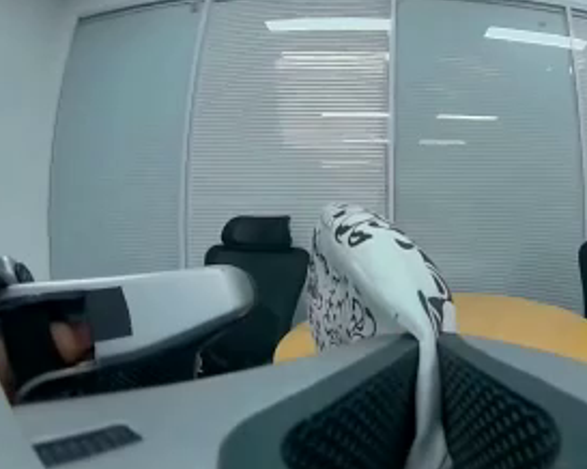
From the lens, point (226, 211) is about 5.8ft away.
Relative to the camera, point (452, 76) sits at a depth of 4.5ft.
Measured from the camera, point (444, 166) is 4.7ft away.
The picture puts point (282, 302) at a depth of 4.7ft.
